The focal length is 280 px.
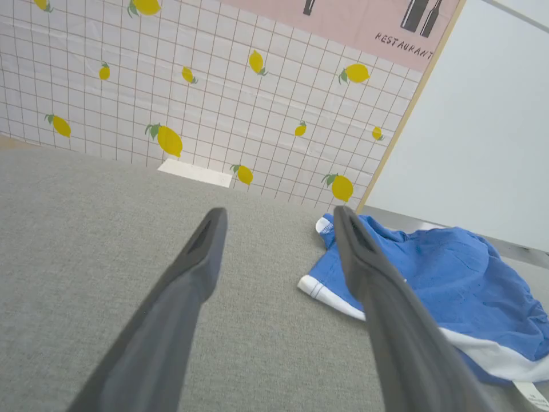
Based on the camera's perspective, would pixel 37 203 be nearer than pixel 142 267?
No

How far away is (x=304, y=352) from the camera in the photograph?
0.716 ft

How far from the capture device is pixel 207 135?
2.822 ft

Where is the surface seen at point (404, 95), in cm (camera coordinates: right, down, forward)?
(37.9, -32.3, 81.0)

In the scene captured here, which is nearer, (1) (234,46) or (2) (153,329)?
(2) (153,329)

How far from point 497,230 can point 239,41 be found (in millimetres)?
1382

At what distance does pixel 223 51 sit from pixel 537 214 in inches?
59.18

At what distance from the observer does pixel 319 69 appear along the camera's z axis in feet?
2.521

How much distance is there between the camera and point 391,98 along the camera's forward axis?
812mm

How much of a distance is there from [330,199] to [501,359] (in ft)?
2.462

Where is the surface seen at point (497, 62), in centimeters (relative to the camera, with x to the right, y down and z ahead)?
(76.8, -49.6, 93.4)

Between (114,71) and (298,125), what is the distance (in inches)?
21.53

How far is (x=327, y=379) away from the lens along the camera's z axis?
0.207 metres

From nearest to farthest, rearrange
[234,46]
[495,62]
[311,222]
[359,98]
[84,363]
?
[84,363]
[311,222]
[234,46]
[359,98]
[495,62]

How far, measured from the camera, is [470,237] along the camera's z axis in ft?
1.119

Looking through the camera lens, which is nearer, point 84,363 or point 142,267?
point 84,363

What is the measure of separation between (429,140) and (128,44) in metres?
1.063

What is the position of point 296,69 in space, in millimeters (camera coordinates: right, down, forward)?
(60, -383, 768)

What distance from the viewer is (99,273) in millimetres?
224

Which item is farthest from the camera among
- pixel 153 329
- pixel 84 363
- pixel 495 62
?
pixel 495 62

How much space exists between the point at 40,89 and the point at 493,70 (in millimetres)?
1472

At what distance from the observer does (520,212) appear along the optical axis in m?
1.252

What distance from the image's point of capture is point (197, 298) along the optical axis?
0.081m
